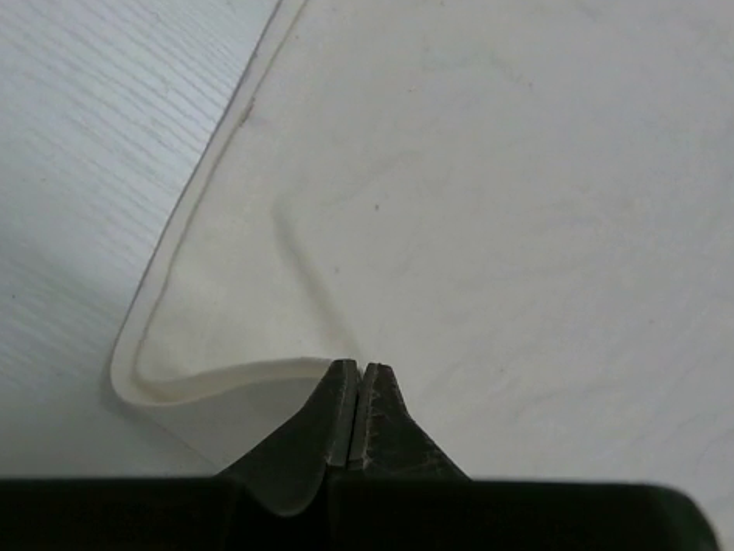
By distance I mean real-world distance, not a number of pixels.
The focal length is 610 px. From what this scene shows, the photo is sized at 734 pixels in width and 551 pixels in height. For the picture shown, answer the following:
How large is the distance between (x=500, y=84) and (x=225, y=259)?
0.466 feet

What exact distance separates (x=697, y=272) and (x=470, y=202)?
173 mm

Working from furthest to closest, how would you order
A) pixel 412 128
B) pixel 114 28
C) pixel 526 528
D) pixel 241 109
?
1. pixel 412 128
2. pixel 241 109
3. pixel 114 28
4. pixel 526 528

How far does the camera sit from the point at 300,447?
0.297 ft

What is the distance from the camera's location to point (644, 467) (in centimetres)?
33.9

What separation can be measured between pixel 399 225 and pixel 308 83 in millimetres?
65

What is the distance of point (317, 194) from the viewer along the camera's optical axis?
229 mm

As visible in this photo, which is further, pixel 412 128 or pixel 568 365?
pixel 568 365

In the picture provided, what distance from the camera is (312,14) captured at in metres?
0.224

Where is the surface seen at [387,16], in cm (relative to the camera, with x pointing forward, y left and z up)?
(23.8, -0.8, 9.9)

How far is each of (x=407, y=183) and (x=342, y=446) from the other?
16.9 centimetres

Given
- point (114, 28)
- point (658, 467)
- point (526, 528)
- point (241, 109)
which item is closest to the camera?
point (526, 528)

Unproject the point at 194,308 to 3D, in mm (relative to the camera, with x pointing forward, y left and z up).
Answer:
(211, 59, -11)

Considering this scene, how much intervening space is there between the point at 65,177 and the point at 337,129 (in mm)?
94

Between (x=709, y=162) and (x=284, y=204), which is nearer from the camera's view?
(x=284, y=204)

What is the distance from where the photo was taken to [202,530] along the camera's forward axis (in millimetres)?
35

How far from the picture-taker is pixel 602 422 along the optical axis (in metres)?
0.317

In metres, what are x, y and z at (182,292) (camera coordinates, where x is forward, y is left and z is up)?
(0.209, 0.063, -0.006)

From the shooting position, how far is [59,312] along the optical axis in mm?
191

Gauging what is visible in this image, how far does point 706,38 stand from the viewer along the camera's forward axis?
0.335 meters

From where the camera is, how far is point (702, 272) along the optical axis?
1.148 ft

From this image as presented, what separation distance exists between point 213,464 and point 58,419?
2.13 inches

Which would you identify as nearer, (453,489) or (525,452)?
(453,489)
